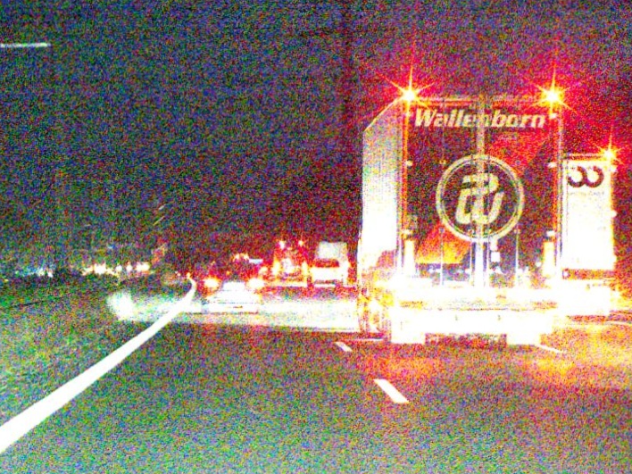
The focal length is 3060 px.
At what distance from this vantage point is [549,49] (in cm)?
4587

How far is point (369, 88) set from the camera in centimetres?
4584

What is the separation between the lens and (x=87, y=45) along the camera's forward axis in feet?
255

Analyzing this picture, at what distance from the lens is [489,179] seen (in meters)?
45.9

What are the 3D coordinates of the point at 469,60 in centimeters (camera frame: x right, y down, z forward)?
(230, -262, 4587)

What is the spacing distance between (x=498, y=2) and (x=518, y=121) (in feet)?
5.91

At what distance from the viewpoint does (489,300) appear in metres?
45.9

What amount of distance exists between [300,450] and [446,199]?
2160 cm

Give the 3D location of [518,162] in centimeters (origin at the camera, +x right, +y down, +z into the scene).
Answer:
(303, -112, 4592)

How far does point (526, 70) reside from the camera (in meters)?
45.9

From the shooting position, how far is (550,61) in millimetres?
46017

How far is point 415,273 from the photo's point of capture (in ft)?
162

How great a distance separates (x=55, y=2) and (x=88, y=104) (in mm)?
2709

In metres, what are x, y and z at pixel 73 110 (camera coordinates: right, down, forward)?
(-6.13, -3.19, 77.42)

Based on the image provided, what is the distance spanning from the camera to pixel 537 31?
45.7 metres

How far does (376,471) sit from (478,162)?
78.5ft

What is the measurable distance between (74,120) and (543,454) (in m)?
54.1
